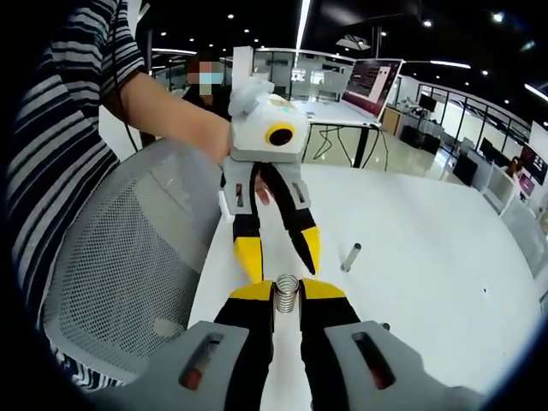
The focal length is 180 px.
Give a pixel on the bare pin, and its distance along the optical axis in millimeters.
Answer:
(349,256), 237 millimeters

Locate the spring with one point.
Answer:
(288, 286)

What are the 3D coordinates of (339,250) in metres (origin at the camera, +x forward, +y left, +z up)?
(0.291, -0.100, -0.081)

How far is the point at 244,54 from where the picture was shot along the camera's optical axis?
3.96 meters

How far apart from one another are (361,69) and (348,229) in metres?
0.67

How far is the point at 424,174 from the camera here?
257.5cm

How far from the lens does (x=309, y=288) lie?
0.319 ft

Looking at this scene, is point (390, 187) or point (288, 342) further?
point (390, 187)

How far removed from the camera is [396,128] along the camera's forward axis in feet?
12.83

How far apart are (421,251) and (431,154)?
17.466 ft

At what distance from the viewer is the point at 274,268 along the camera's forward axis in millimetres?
261

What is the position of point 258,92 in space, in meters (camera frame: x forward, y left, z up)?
(0.150, 0.021, 0.105)

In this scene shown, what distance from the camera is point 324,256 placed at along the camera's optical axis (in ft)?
0.92

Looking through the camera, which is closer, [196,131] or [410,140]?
[196,131]

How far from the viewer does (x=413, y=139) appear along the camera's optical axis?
370.0 centimetres

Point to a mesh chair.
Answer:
(128, 256)

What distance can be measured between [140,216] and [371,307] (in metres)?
0.36

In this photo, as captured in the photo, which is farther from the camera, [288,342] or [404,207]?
[404,207]

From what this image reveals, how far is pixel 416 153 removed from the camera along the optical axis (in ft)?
11.29

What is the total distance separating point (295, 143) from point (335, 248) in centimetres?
19.9
